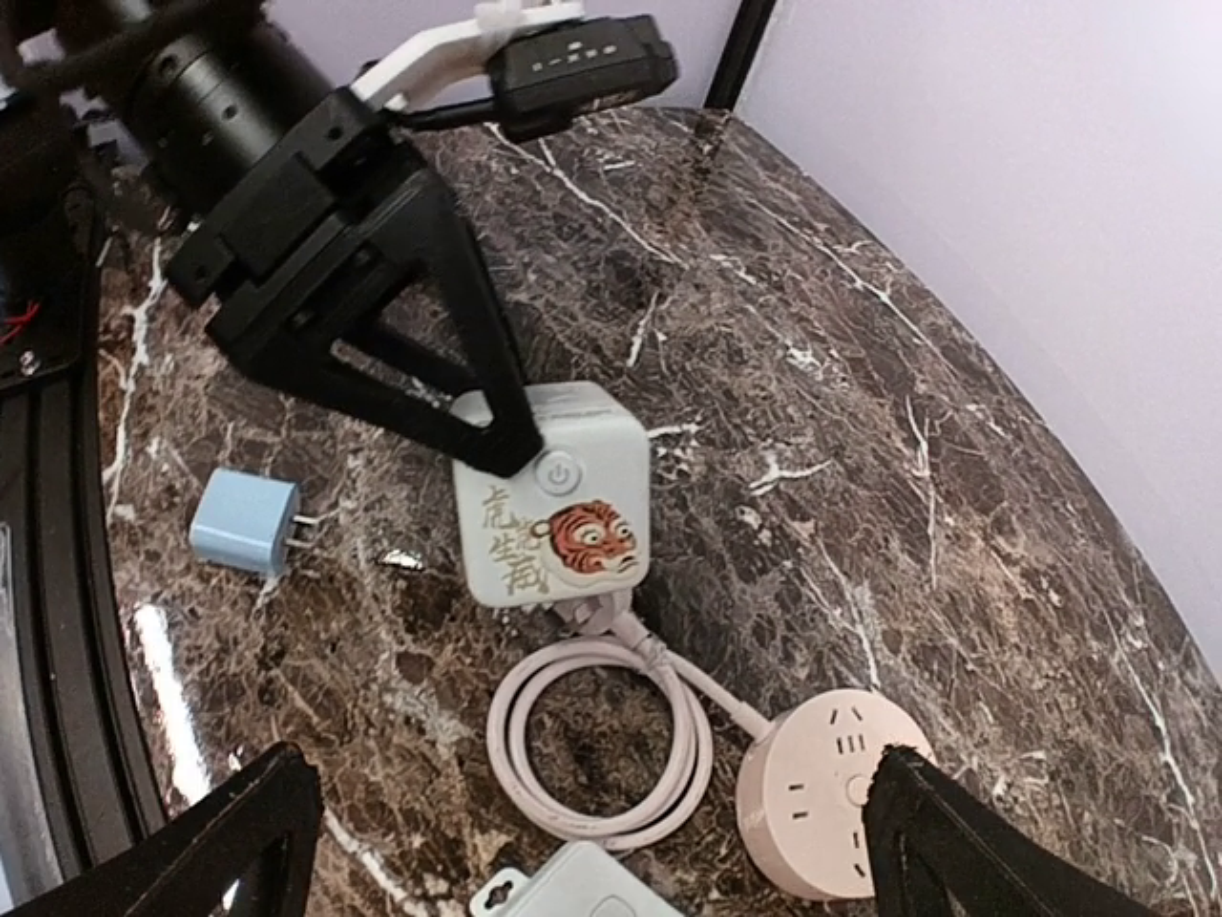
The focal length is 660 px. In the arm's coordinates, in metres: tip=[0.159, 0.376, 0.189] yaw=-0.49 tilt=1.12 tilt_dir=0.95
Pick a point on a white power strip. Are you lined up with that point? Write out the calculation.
White power strip: at (583, 883)
Going straight down, the gripper lands at: (486, 851)
Error right in the image: about 0.034 m
Error up in the image: about -0.013 m
Image right, in the arm's axes = (cos(yaw), sin(yaw)) = (cos(-0.49), sin(-0.49)) = (0.882, -0.471)
Image up, in the arm's axes = (-sin(yaw), cos(yaw)) = (0.471, 0.882)
Move = error right * image right + error up * image up = 0.034 * (0.882, -0.471) + (-0.013) * (0.471, 0.882) = (0.024, -0.027) m
New position = tip + move = (0.159, 0.376) + (0.024, -0.027) = (0.183, 0.349) m
Length of the move = sqrt(0.024^2 + (-0.027)^2) = 0.036 m
Lined up (within 0.02 m)? 0.036 >= 0.02, so no
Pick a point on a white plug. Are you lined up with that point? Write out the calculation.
White plug: at (558, 533)
Going straight down, the gripper lands at: (486, 851)
Error right in the image: about 0.004 m
Error up in the image: about 0.082 m
Image right, in the arm's axes = (cos(yaw), sin(yaw)) = (cos(-0.49), sin(-0.49)) = (0.882, -0.471)
Image up, in the arm's axes = (-sin(yaw), cos(yaw)) = (0.471, 0.882)
Move = error right * image right + error up * image up = 0.004 * (0.882, -0.471) + 0.082 * (0.471, 0.882) = (0.042, 0.070) m
New position = tip + move = (0.159, 0.376) + (0.042, 0.070) = (0.201, 0.446) m
Length of the move = sqrt(0.042^2 + 0.070^2) = 0.082 m
Lined up (within 0.02 m)? 0.082 >= 0.02, so no
